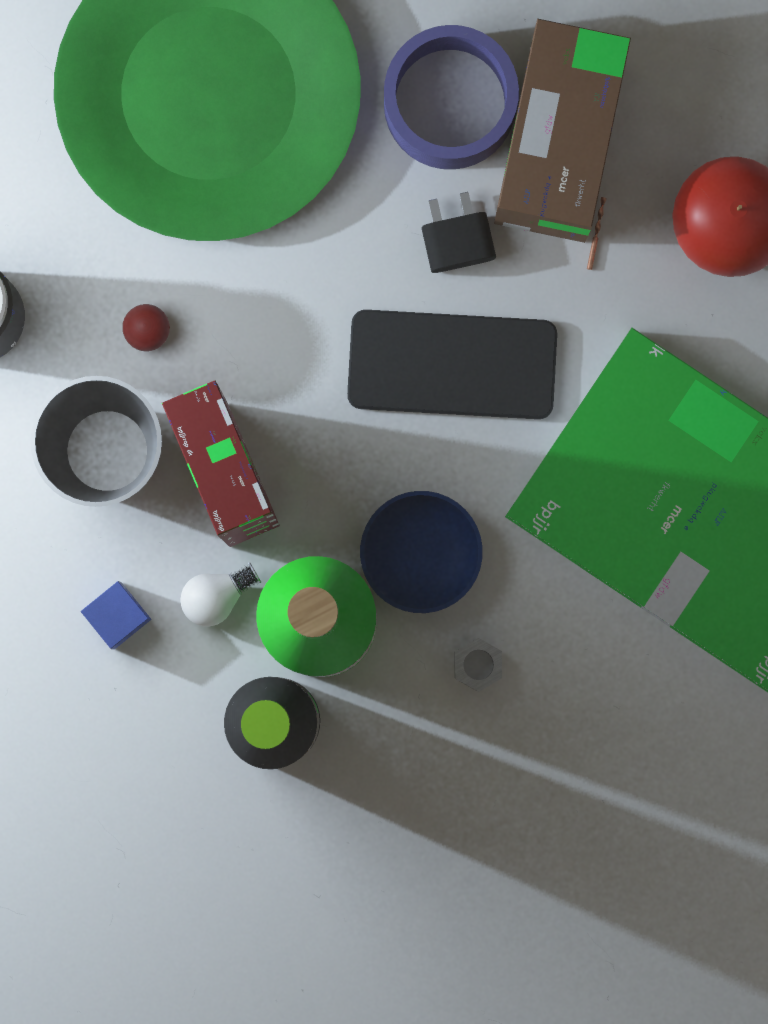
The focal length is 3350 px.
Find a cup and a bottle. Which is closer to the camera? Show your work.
Cup: at (96, 441), depth ≈ 231.2 cm
Bottle: at (317, 616), depth ≈ 200.9 cm
Depths: 200.9 < 231.2
Closer: bottle
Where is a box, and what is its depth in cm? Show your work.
Position in the image: (220, 464)
Edge pixels: (193, 476), (248, 452)
Apparent size = √((248 − 193)² + (476 − 452)²) = 60 px
True size ≈ 3.8 cm
Depth = focal length × true size ÷ apparent size = 3350 × 3.8 ÷ 60 = 212.2 cm
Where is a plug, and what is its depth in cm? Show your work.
Position in the image: (457, 238)
Edge pixels: (424, 238), (488, 224)
Apparent size = √((488 − 424)² + (238 − 224)²) = 66 px
True size ≈ 4.5 cm
Depth = focal length × true size ÷ apparent size = 3350 × 4.5 ÷ 66 = 228.4 cm
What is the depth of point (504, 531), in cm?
231.3
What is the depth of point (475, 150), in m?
2.279
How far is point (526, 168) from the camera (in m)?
2.246
